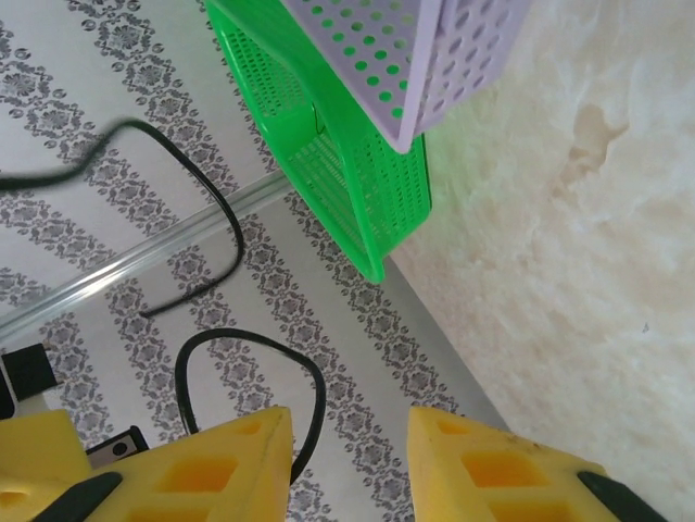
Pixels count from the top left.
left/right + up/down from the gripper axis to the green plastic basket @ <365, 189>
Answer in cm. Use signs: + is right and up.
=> (+1.6, -2.9)
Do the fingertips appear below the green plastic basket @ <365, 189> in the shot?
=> yes
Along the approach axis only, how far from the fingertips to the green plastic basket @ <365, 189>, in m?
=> 0.292
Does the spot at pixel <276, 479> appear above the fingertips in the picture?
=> no
